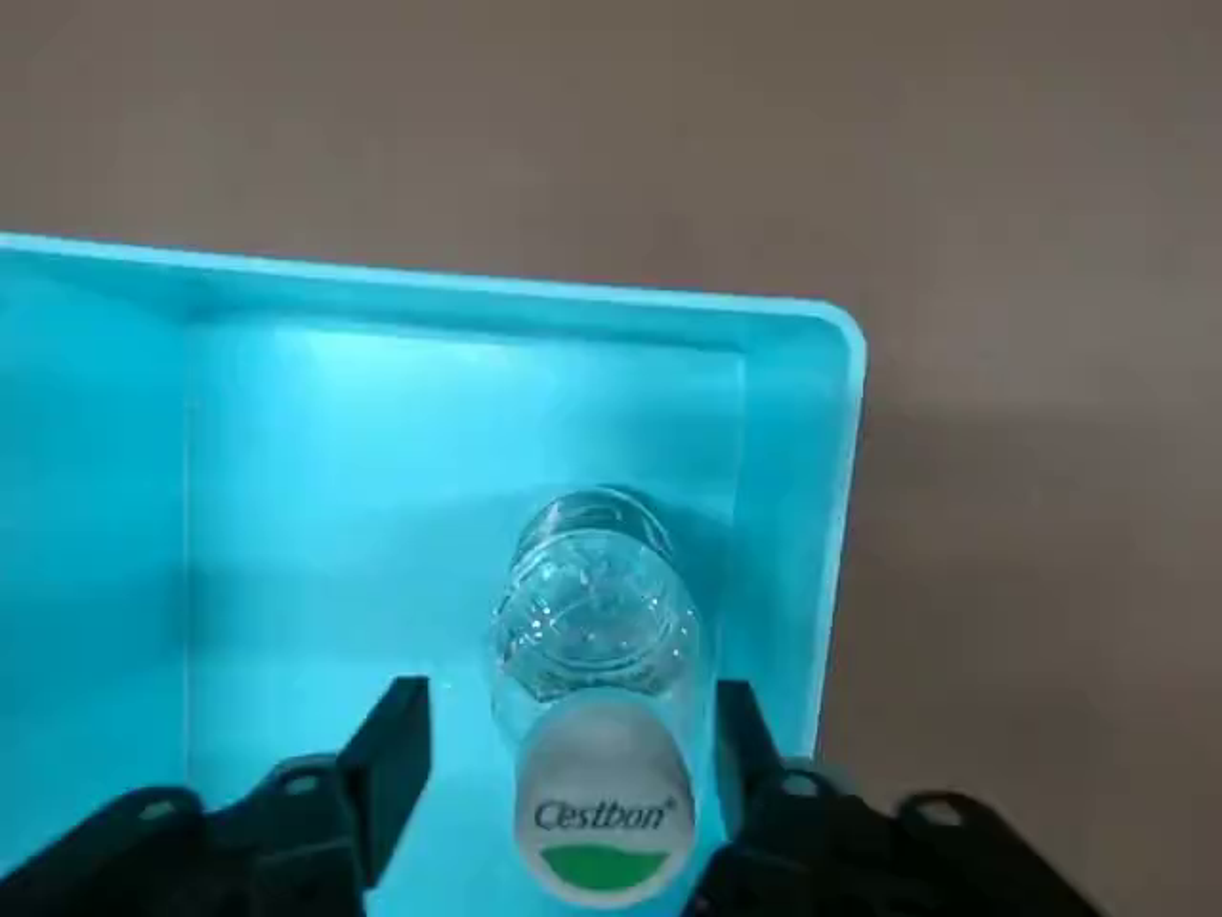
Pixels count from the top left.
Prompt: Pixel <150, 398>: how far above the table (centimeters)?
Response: approximately 2.1 cm

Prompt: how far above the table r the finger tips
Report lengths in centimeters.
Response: approximately 14.4 cm

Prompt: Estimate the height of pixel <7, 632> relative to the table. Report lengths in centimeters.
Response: approximately 8.3 cm

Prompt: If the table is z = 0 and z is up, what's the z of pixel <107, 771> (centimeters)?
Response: approximately 4.5 cm

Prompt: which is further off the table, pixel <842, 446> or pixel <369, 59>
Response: pixel <842, 446>

